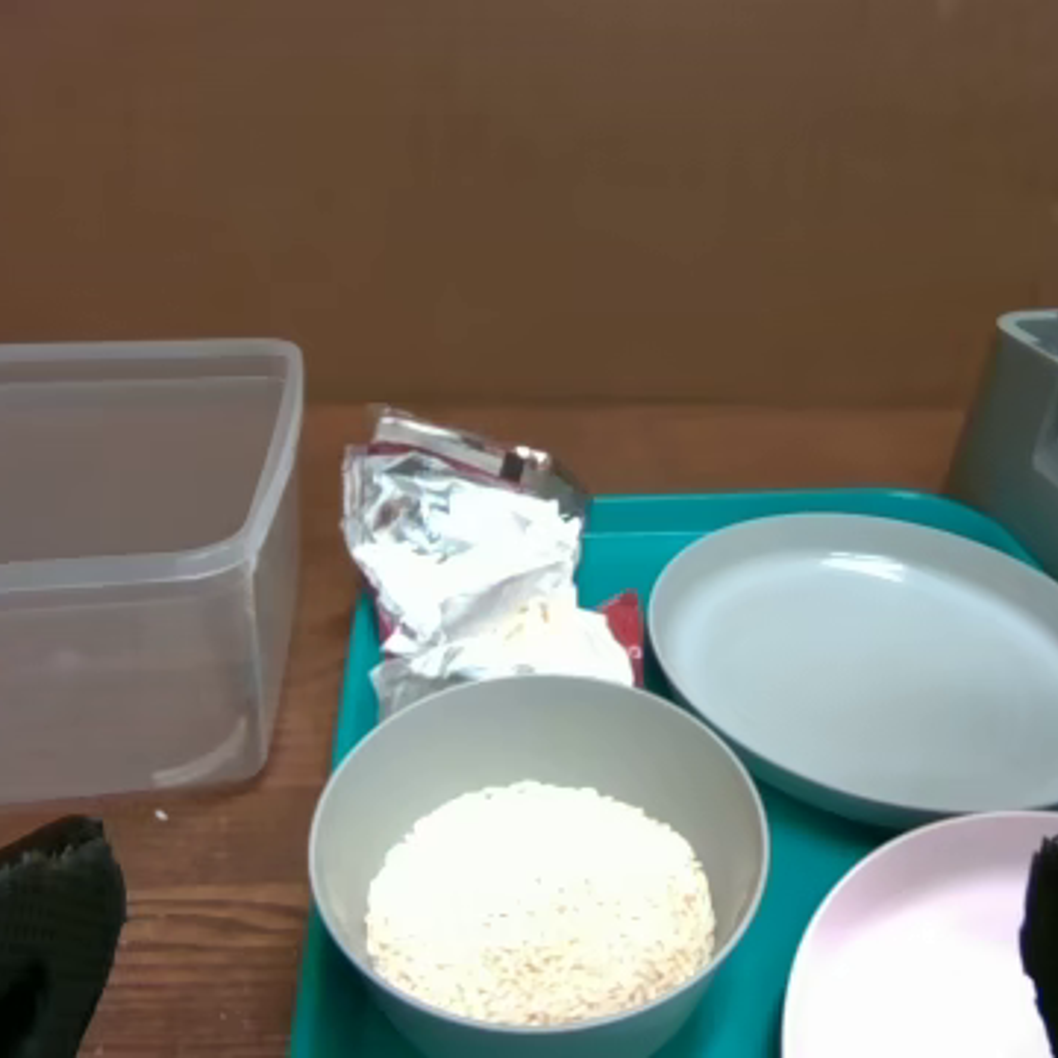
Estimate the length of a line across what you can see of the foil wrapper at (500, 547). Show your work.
Physical size ≈ 8.7 cm
Edge pixels: (364, 575), (580, 531)
Size in pixels = √((580 - 364)² + (575 - 531)²) = 220 px
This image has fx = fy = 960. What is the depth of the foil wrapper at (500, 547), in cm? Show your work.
Depth = focal length × physical size / size in pixels = 960 × 8.7 / 220 = 38.0 cm
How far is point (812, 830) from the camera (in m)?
0.313
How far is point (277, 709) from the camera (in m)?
0.351
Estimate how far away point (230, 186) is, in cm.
55.7
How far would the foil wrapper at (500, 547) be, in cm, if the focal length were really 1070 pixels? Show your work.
Depth = focal length × physical size / size in pixels = 1070 × 8.7 / 220 = 42.3 cm
